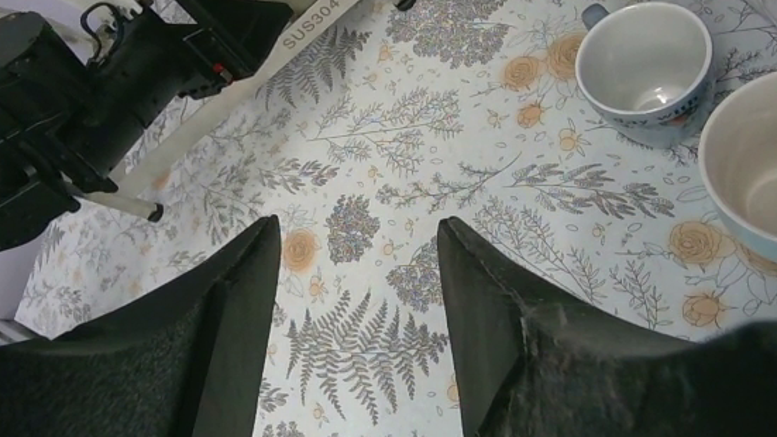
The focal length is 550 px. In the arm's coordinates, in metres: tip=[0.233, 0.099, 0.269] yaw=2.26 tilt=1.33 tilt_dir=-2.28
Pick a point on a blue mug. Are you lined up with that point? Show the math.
Blue mug: at (643, 59)
Going straight down, the gripper lands at: (604, 318)
Offset right in the image ≈ 0.059 m
Offset up in the image ≈ 0.144 m
Image right, in the arm's axes = (cos(yaw), sin(yaw)) = (cos(2.26), sin(2.26)) = (-0.636, 0.772)
Image up, in the arm's axes = (-sin(yaw), cos(yaw)) = (-0.772, -0.636)
Move = offset right × image right + offset up × image up = 0.059 × (-0.636, 0.772) + 0.144 × (-0.772, -0.636) = (-0.149, -0.046) m
Goal = tip + move = (0.233, 0.099) + (-0.149, -0.046) = (0.084, 0.053) m
Distance to move = √((-0.149)² + (-0.046)²) = 0.156 m
Lined up (within 0.02 m)? 0.156 ≥ 0.02, so no
